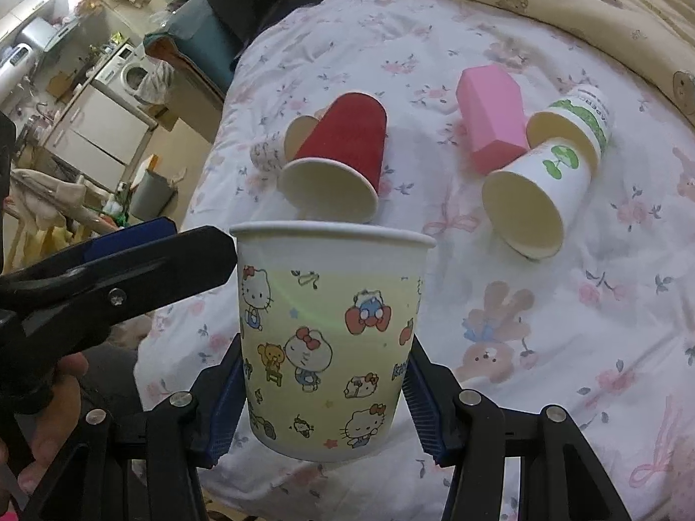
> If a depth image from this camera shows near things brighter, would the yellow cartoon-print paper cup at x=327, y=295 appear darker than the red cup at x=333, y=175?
no
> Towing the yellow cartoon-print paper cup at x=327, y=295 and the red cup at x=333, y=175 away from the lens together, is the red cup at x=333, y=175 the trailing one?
no
